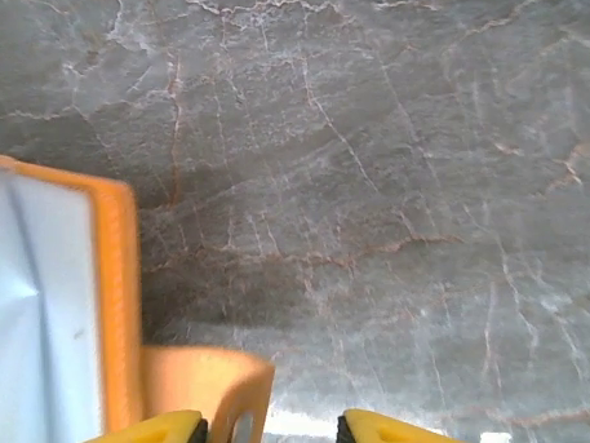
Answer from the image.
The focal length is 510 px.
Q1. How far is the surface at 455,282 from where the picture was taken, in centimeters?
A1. 14.0 centimeters

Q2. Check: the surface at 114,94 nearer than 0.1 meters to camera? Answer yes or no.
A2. No

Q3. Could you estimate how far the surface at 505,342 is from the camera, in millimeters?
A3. 140 millimeters

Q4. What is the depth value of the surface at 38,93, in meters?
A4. 0.152 meters

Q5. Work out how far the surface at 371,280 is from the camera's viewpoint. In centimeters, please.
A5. 14.4 centimeters

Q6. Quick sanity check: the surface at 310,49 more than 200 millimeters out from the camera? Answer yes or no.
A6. No

